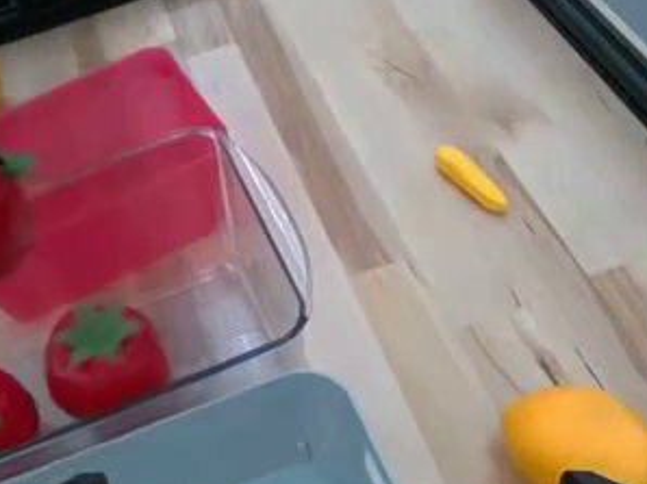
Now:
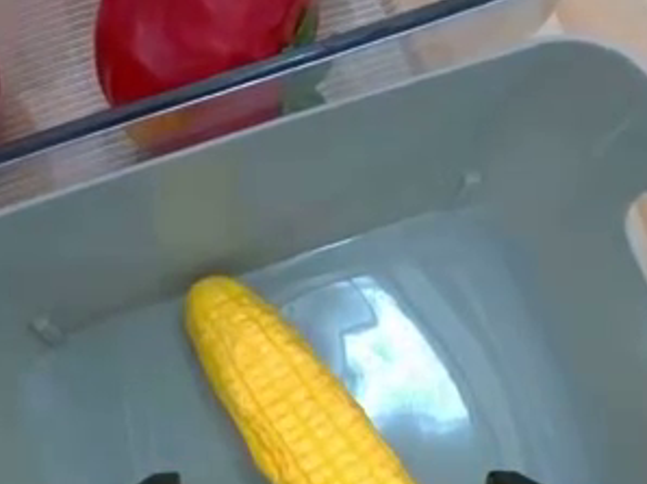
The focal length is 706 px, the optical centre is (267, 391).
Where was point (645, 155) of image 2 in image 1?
[358, 428]
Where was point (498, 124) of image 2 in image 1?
[294, 414]
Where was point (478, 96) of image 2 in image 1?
[266, 403]
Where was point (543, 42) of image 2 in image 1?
[287, 376]
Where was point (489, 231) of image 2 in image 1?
[327, 474]
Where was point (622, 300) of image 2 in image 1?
out of view
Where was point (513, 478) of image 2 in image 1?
on the gripper
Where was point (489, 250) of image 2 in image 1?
out of view
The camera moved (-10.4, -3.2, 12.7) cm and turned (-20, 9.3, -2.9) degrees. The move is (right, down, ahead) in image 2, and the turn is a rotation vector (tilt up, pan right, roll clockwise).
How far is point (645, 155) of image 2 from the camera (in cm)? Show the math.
Match in image 1: (358, 428)
Lens distortion: small
Without the rotation = (358, 428) rotated by (20, -9.3, 2.9) degrees = (248, 177)
Parallax in x = 248 - 645 = -397 px
Pixels from centre = 248 - 267 = -19 px
Depth = (focal length * move right - pixels from centre * move ahead) / parallax = (706 * (-10.4) - (-19) * 12.7) / (-397) = (-7342.4 - (-241.3)) / (-397) = -7101.1 / (-397) = 17.9 cm
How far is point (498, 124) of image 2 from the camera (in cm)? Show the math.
Match in image 1: (294, 414)
Lens distortion: small
Without the rotation = (294, 414) rotated by (20, -9.3, 2.9) degrees = (181, 157)
Parallax in x = 181 - 498 = -317 px
Pixels from centre = 181 - 267 = -86 px
Depth = (focal length * move right - pixels from centre * move ahead) / parallax = (706 * (-10.4) - (-86) * 12.7) / (-317) = (-7342.4 - (-1092.2)) / (-317) = -6250.2 / (-317) = 19.7 cm
